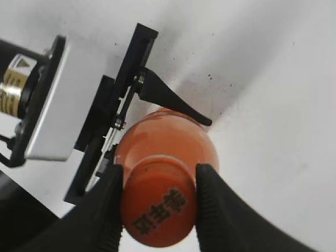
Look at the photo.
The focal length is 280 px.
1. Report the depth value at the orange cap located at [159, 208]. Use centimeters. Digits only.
10.2
